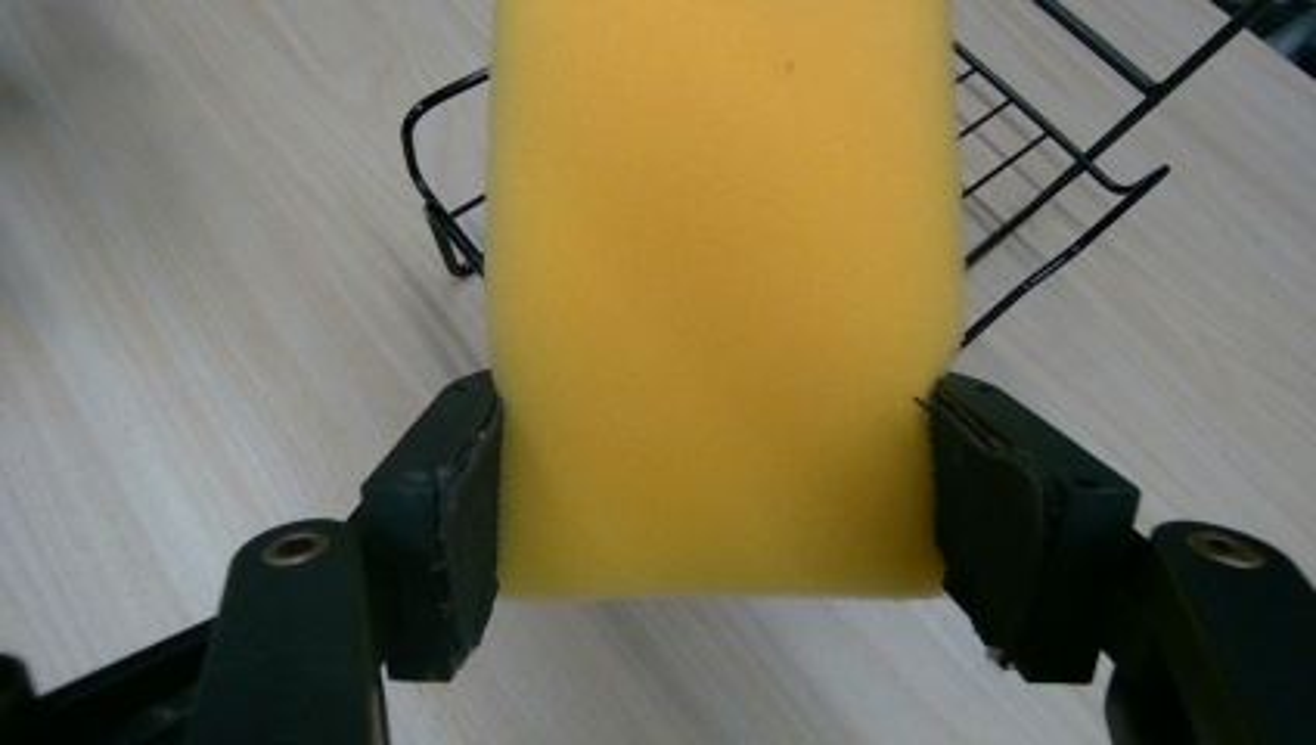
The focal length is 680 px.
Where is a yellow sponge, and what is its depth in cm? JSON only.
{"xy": [724, 194], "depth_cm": 9.4}
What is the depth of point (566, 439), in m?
0.092
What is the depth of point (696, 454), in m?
0.092
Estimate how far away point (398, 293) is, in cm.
22.6
